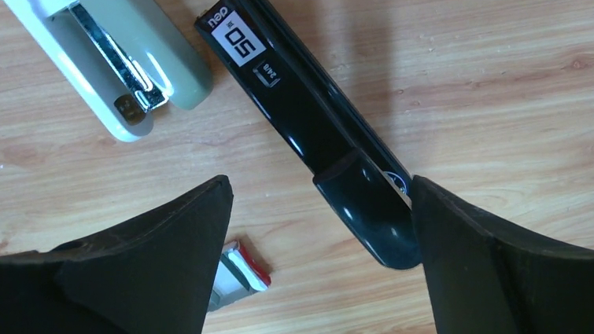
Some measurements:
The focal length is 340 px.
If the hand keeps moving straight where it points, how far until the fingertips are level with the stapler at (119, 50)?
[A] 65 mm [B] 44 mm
[B] 44 mm

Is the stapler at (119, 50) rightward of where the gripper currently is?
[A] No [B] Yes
[A] No

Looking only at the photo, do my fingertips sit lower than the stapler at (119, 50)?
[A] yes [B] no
[A] yes

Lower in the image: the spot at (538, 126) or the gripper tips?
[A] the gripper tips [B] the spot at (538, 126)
[A] the gripper tips

